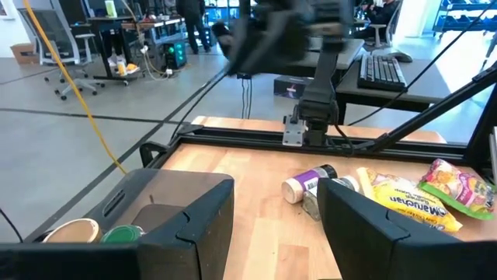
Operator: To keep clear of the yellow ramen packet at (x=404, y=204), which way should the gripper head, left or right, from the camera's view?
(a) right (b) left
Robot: b
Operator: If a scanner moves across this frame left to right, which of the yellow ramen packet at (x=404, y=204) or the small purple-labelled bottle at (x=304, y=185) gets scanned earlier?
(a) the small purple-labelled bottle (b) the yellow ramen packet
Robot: a
